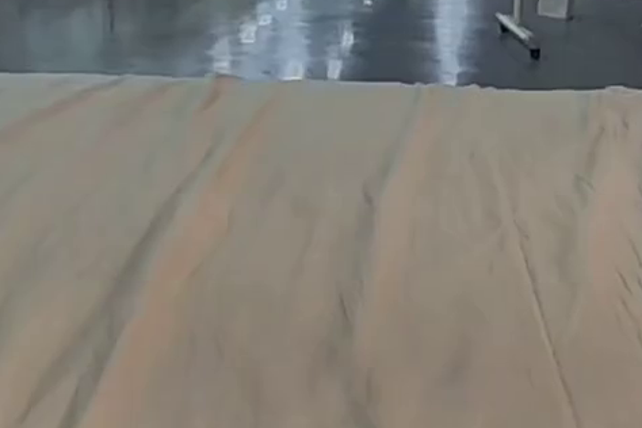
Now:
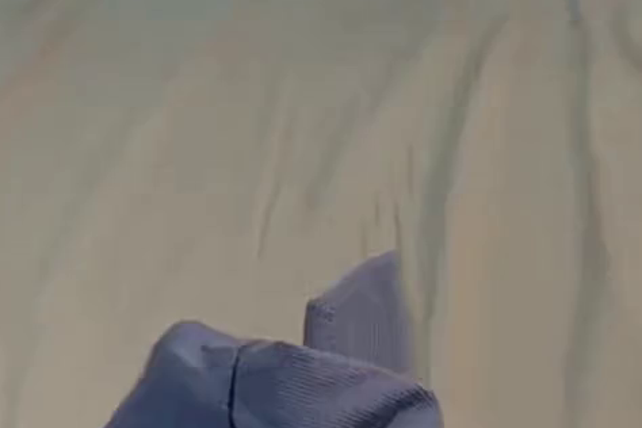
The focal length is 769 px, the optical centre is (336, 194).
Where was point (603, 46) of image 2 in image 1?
out of view
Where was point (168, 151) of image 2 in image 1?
[417, 227]
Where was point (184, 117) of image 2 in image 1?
[416, 201]
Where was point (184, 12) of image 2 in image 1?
[366, 115]
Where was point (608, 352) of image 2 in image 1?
out of view
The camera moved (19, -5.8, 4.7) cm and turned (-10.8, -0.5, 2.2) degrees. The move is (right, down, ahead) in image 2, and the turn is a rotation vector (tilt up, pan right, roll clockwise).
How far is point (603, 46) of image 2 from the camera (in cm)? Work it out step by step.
In image 1: out of view, so can't triangulate
Depth by eye ≈ 67.9 cm
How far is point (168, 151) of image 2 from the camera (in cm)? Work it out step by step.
In image 1: (417, 227)
Lens distortion: small
Without the rotation = (417, 227) rotated by (10.8, 0.5, -2.2) degrees = (423, 78)
Parallax in x = 423 - 168 = 255 px
Pixels from centre = 423 - 336 = 87 px
Depth = (focal length · move right - pixels from centre · move ahead) / parallax = (769 · 19 - 87 · 4.7) / 255 = (14611 - 408.9) / 255 = 14202.1 / 255 = 55.7 cm
